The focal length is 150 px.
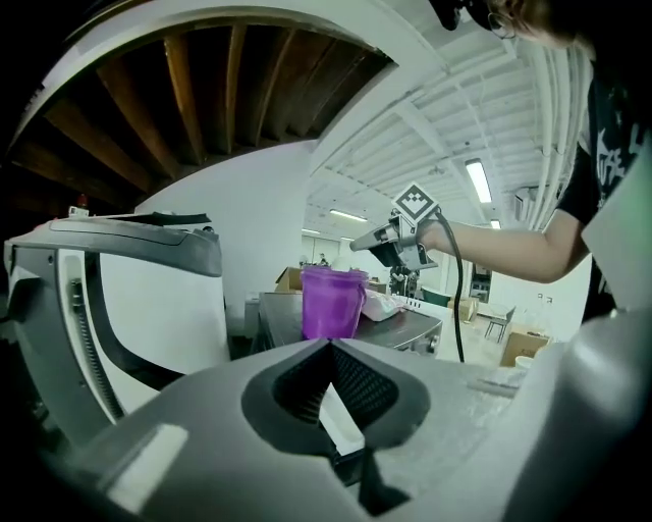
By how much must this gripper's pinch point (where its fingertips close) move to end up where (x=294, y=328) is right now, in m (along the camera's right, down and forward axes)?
(-0.091, 0.116, 0.263)

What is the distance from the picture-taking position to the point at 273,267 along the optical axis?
157.2 cm

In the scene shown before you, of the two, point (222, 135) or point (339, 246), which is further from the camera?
point (339, 246)

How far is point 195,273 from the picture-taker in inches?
10.73

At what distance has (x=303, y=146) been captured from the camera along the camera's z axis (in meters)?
1.564

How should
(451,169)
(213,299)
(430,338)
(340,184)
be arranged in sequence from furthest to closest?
(340,184) → (451,169) → (430,338) → (213,299)

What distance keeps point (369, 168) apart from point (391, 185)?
656 mm

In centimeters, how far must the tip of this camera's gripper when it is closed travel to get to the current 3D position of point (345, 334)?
24.9

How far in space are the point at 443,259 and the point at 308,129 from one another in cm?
561.7

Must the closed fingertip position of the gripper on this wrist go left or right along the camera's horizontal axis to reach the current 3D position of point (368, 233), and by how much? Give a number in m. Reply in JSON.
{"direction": "right", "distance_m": 0.076}

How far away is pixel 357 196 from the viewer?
3.272 metres

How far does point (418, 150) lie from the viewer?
1586mm

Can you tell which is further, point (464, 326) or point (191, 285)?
point (464, 326)

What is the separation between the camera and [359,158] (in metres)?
2.041

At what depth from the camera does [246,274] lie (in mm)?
1412

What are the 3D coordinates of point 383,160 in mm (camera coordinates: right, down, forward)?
(842, -1533, 1982)

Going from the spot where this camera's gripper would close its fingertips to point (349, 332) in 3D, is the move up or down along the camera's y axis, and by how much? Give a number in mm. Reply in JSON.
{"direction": "down", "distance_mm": 109}

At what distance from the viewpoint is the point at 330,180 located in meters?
2.610

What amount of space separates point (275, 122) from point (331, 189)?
6.804ft

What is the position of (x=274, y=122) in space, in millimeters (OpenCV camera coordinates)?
(-500, -1332, 1120)

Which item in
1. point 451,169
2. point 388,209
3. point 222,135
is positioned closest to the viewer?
point 222,135

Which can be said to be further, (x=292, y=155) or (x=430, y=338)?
(x=292, y=155)

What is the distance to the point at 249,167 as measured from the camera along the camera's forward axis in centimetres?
129.3

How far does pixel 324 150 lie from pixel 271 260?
4.799 feet

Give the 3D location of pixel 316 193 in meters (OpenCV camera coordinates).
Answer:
(-0.253, -1.612, 3.370)

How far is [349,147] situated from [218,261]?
2232 mm

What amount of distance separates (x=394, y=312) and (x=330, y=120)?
1931mm
